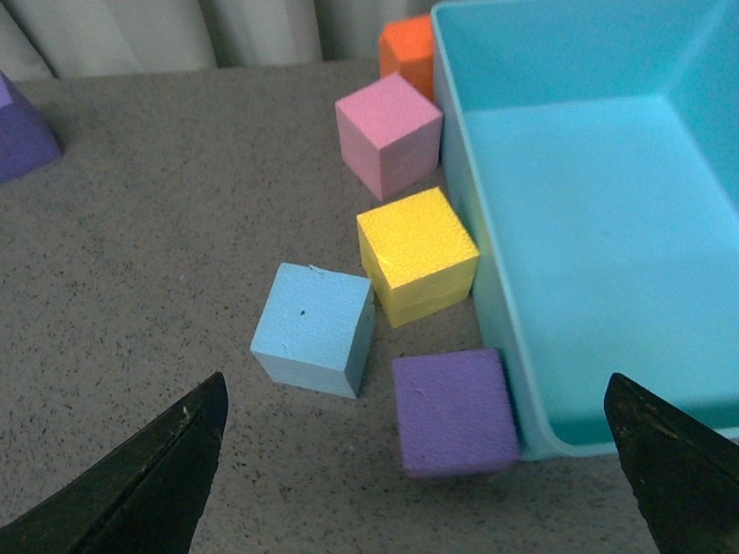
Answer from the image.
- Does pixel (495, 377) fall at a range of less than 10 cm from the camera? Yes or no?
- no
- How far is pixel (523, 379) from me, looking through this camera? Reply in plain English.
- Somewhere near 20.8 cm.
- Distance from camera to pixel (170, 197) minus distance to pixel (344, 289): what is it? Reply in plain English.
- It's 11.5 cm farther away.
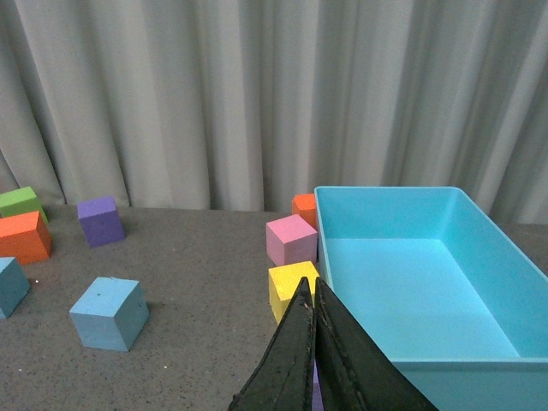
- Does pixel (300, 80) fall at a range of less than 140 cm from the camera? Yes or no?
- yes
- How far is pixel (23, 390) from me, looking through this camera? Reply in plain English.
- Somewhere near 36.5 cm.
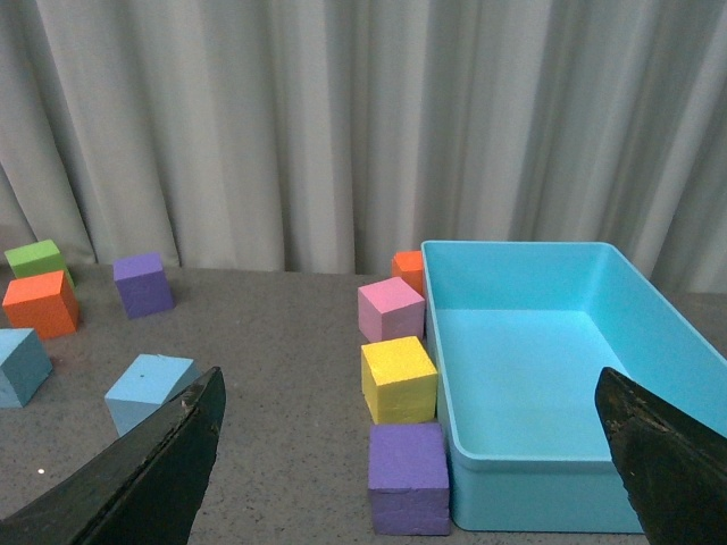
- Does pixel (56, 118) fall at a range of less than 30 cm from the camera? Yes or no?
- no
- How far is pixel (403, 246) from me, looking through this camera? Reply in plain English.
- Somewhere near 69.1 cm.
